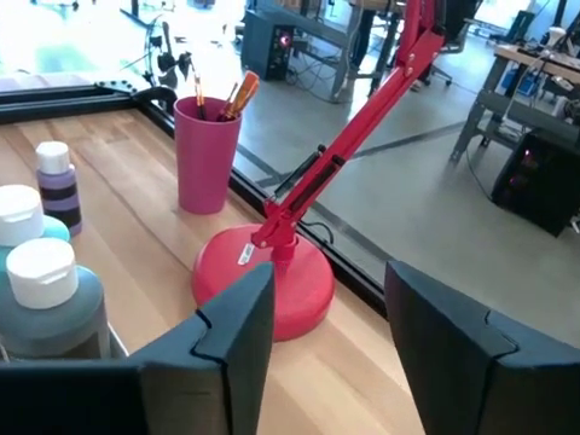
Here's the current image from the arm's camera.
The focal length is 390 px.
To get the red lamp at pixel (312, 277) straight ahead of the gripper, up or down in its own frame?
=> down
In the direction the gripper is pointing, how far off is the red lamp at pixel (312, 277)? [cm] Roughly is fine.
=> 26
